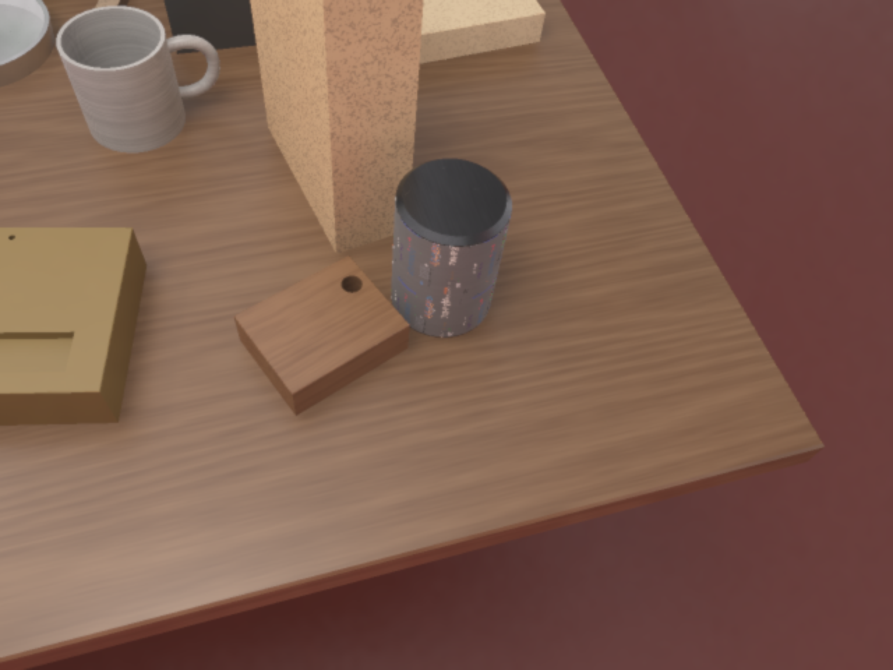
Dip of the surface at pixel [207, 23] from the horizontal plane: 90°
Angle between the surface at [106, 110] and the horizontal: 90°
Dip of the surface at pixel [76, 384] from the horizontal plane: 2°
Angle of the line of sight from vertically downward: 33°
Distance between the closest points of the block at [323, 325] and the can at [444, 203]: 0.9 cm
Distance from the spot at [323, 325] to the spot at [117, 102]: 24.8 cm
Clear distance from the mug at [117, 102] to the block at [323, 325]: 20.1 cm
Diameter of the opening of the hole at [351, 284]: 1.5 cm
